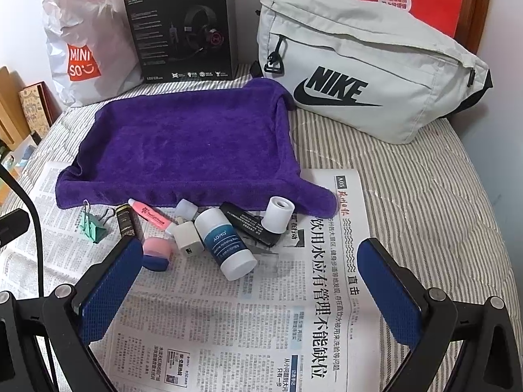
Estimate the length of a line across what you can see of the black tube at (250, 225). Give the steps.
Actual size: about 8.0 cm
Opposite edges: (219, 206), (277, 242)
Apparent size = sqrt((277 - 219)^2 + (242 - 206)^2) = 68 px
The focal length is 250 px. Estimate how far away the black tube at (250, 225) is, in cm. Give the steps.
Depth = focal length * actual size / apparent size = 250 * 8.0 / 68 = 29.4 cm
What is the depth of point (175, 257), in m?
0.264
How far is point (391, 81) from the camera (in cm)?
30.9
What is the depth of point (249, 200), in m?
0.296
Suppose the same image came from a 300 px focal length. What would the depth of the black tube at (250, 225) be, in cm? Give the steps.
Depth = focal length * actual size / apparent size = 300 * 8.0 / 68 = 35.3 cm
